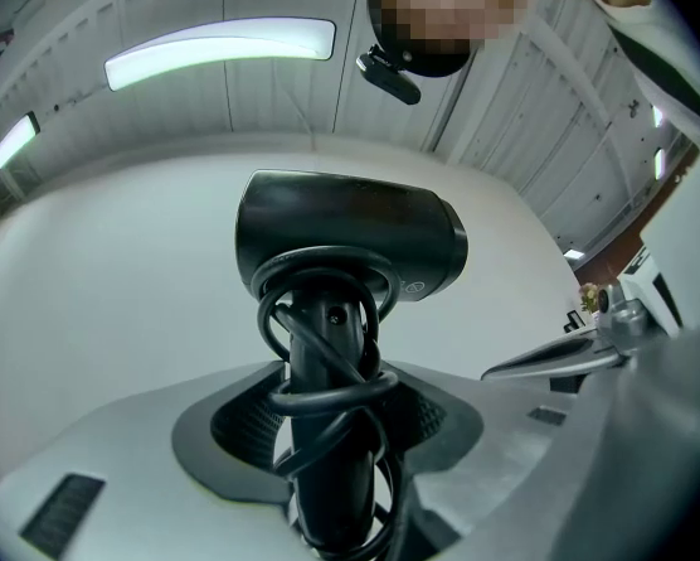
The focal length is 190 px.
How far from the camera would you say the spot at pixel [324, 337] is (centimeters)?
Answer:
9.0cm.
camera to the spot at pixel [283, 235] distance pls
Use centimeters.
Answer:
8.7cm.
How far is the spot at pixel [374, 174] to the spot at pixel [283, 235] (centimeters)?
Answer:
99.7cm.
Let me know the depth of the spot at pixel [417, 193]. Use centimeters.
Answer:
11.2cm.
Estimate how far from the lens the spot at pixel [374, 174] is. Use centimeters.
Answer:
91.4cm.
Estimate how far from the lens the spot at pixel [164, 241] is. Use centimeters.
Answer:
44.9cm.
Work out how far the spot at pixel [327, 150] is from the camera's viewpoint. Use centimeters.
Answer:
96.5cm.
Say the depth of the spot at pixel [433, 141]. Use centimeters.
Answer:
131.1cm.
